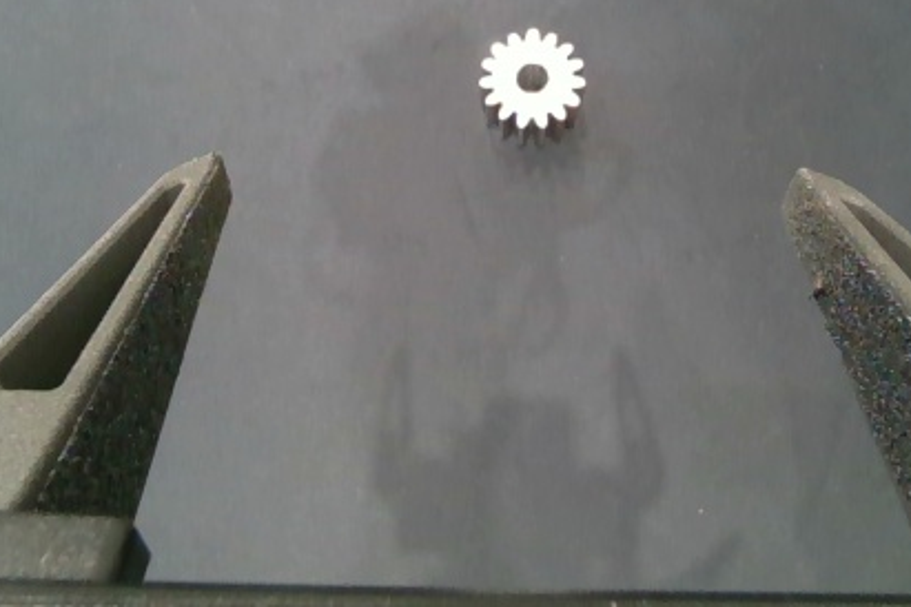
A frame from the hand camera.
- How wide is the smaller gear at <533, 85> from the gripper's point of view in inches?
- 1.8 inches
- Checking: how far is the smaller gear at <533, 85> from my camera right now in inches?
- 14.5 inches
